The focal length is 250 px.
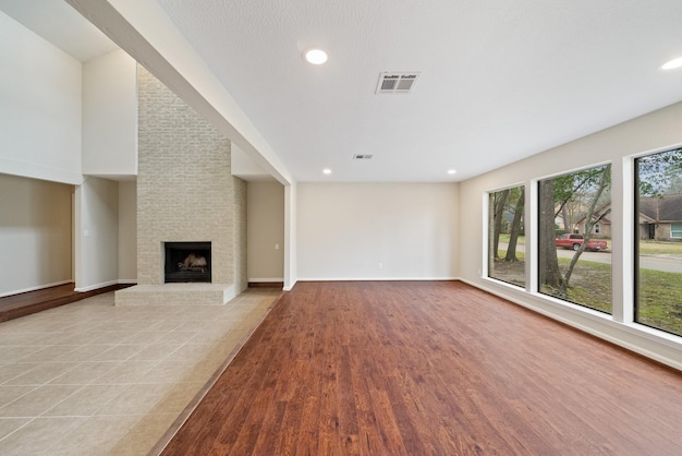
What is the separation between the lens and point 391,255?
633 centimetres

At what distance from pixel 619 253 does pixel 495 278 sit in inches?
102

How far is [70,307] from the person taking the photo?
14.7 feet

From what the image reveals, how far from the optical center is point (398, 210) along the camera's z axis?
636 centimetres

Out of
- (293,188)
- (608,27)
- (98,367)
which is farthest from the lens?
(293,188)

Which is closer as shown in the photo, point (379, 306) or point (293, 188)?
point (379, 306)

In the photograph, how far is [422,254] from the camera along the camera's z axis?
6366mm

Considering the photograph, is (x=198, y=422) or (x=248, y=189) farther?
(x=248, y=189)

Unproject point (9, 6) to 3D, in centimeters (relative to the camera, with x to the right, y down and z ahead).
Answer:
(-540, -361, 402)

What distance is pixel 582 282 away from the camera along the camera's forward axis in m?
3.47

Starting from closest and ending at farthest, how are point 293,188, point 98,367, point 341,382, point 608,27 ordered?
point 608,27
point 341,382
point 98,367
point 293,188

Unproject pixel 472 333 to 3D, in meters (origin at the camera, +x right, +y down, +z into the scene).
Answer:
(1.66, 1.33, 3.13)

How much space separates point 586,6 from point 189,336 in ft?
15.3

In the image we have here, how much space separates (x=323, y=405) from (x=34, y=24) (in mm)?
7624

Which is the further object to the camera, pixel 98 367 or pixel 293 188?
pixel 293 188

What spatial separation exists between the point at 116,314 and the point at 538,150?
7.25 m

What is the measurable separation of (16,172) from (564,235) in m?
8.89

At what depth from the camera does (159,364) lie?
2.58 metres

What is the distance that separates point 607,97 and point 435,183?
4.16 meters

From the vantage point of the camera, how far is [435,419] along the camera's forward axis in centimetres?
170

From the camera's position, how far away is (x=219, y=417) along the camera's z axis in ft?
5.64

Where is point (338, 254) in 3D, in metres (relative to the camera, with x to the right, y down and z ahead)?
(-0.07, 0.68, 6.30)

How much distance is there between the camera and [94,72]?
204 inches
